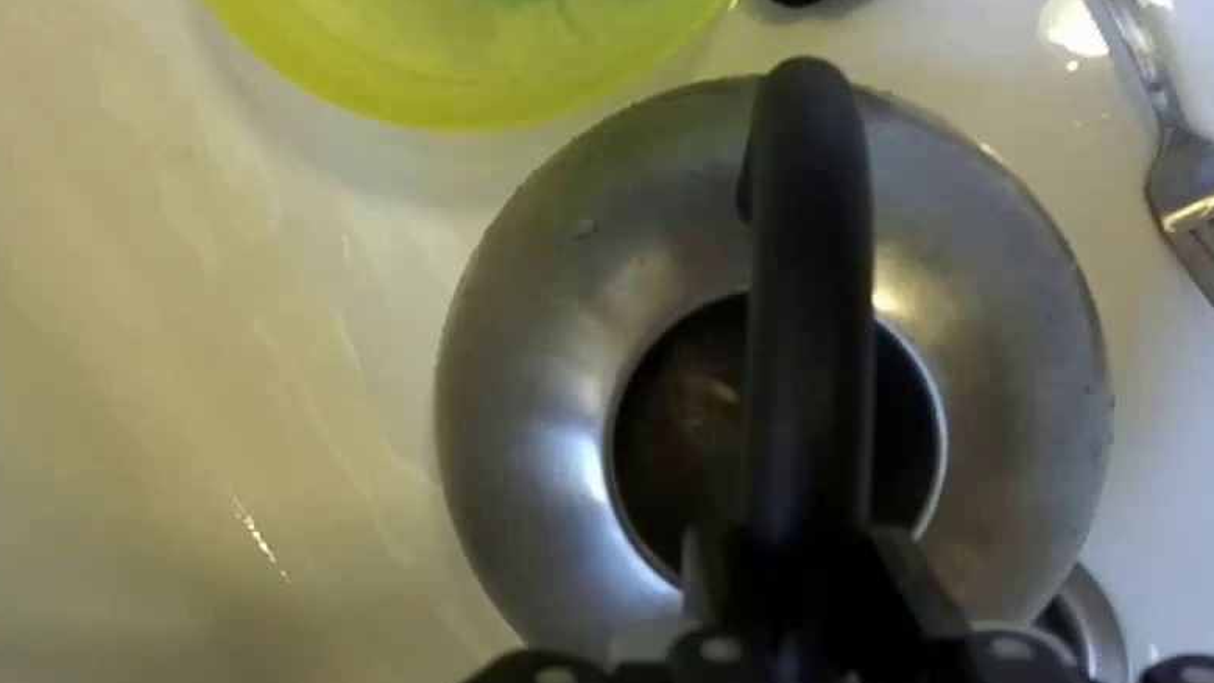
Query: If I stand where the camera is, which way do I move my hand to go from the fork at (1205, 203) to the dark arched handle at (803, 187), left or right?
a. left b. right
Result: a
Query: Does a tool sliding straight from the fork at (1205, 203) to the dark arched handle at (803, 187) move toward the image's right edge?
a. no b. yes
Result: a
